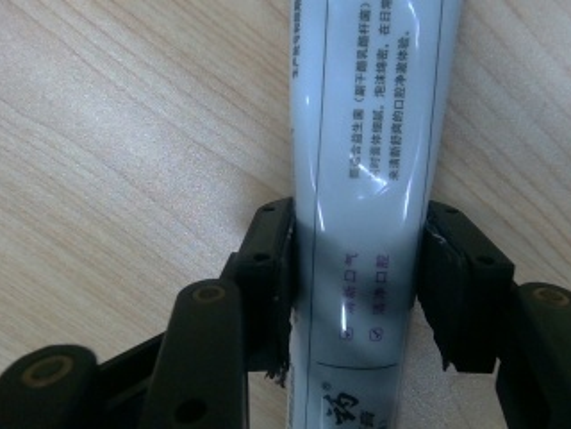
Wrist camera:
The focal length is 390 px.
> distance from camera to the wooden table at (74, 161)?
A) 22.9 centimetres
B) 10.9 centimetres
B
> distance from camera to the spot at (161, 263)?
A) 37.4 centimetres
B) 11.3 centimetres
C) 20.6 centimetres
B
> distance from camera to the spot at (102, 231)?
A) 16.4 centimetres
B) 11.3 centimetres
B
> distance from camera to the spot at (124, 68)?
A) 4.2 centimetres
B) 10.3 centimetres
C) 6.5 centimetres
B
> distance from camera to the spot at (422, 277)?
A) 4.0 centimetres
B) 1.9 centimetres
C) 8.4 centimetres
C
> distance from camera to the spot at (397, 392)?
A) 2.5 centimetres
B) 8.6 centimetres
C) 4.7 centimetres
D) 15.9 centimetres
B
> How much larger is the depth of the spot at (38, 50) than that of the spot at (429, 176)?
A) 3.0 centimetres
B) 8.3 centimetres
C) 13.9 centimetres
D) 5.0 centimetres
A
